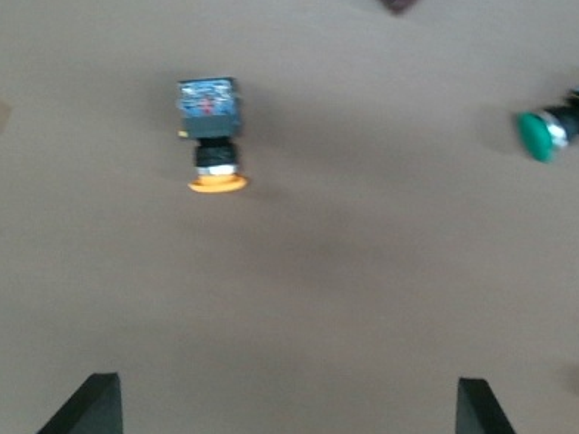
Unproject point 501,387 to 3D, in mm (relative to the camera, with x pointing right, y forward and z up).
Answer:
(174, 465, -140)

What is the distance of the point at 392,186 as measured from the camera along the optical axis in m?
0.421

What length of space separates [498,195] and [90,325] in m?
0.336

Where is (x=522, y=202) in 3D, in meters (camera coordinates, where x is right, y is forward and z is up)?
(0.174, 0.416, 0.010)

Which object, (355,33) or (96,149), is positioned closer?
(355,33)

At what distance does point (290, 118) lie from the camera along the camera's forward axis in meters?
0.412

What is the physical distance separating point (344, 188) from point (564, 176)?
163 millimetres

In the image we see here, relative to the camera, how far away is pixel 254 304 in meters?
0.459

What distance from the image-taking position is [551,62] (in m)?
0.383

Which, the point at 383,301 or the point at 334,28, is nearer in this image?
the point at 334,28

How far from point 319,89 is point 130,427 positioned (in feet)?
1.070

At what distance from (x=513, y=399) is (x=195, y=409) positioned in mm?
264

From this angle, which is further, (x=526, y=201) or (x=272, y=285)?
(x=272, y=285)

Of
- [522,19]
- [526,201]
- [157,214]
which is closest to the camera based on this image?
[522,19]

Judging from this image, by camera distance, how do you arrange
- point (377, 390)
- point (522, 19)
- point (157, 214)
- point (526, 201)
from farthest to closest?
point (377, 390)
point (157, 214)
point (526, 201)
point (522, 19)

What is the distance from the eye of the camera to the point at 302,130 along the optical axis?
41.4 cm

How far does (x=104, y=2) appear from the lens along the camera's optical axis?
397 mm

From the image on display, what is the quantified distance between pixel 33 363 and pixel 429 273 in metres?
0.331

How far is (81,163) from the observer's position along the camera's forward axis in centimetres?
43.5

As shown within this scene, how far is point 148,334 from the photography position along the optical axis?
0.475m

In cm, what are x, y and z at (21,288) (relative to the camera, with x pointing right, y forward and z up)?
(-21.1, 47.1, -5.6)

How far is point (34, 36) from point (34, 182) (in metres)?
0.108

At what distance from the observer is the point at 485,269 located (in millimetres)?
435
